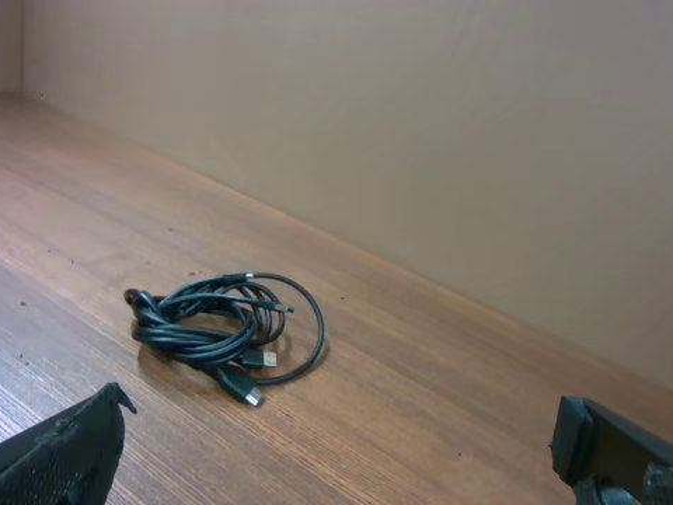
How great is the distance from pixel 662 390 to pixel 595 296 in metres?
0.13

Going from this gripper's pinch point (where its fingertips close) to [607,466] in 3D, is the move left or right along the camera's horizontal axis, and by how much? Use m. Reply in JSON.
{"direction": "right", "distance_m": 0.046}

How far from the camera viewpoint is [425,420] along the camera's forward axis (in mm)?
386

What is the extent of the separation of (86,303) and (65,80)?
673mm

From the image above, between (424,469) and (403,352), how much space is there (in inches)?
5.55

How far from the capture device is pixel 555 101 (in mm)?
524

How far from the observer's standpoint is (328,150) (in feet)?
2.20

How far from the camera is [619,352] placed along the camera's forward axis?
560mm

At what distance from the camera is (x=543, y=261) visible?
22.63 inches

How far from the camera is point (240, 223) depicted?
2.109 feet

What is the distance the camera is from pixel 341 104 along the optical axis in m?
0.64

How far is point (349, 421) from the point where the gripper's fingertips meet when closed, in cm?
28.4

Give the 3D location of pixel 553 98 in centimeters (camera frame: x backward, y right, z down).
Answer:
(-52.4, 25.4, -18.0)

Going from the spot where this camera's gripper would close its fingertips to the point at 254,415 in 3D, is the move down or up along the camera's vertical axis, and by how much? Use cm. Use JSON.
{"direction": "down", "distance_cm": 8.7}

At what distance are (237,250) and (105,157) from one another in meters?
0.32

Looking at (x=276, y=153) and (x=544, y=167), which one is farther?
(x=276, y=153)

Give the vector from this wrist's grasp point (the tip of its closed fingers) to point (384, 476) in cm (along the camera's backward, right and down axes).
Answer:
(-22.8, 3.3, 12.5)

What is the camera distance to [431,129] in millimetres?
596

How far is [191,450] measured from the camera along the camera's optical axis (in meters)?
0.30

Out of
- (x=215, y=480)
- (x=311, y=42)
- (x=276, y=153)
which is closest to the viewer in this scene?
(x=215, y=480)

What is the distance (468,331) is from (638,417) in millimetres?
194

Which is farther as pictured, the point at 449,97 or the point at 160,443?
the point at 449,97

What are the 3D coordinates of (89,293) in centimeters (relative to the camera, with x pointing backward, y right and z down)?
(-41.4, -22.4, 3.7)

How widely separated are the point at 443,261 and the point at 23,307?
1.585 ft

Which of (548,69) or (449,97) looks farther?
(449,97)

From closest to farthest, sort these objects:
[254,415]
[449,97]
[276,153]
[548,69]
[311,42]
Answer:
[254,415] < [548,69] < [449,97] < [311,42] < [276,153]

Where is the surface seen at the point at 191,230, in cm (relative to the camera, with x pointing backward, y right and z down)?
(-58.0, -18.4, -2.8)
